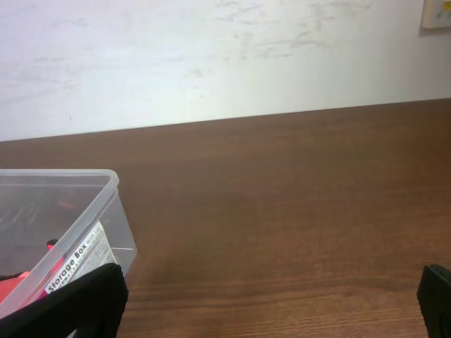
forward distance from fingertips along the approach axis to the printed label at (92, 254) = 124 mm
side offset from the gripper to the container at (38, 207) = 252 mm to the left
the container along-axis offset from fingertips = 206 mm
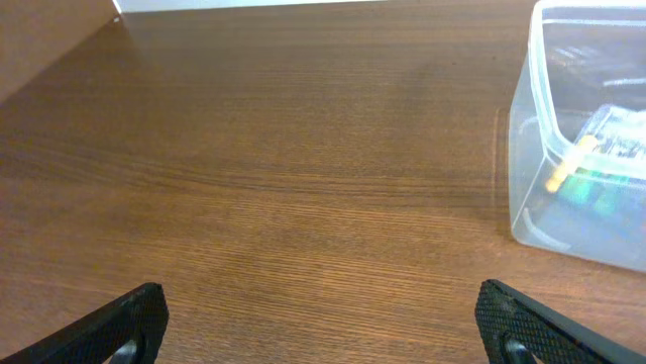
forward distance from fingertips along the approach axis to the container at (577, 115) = 237 mm
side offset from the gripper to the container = 243 mm to the right
